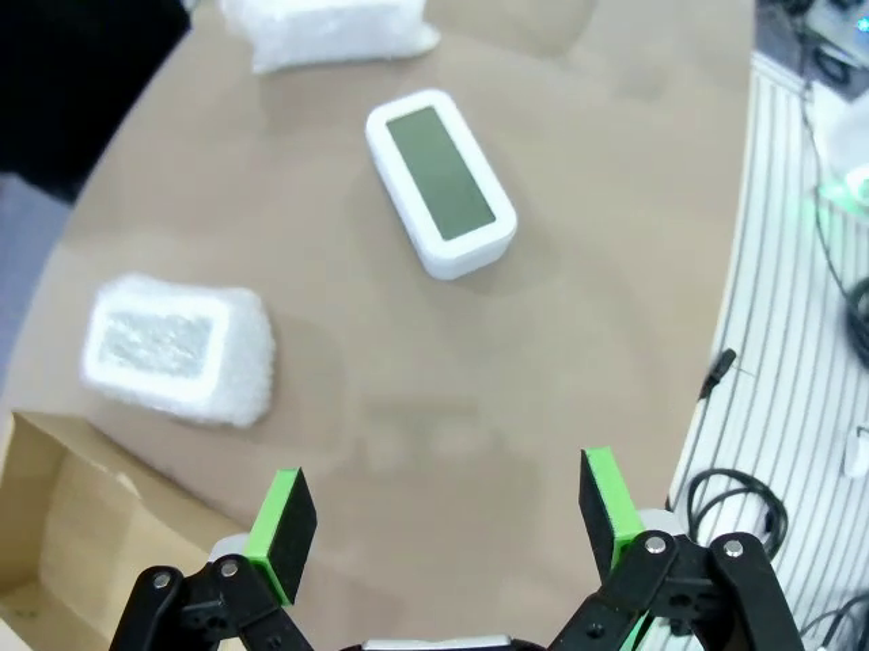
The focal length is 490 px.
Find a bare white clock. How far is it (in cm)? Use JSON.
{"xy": [443, 181], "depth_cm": 33.7}
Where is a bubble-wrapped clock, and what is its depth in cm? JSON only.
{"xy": [175, 350], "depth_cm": 29.5}
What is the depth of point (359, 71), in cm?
40.8
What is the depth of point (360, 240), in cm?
37.8
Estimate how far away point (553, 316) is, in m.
0.366
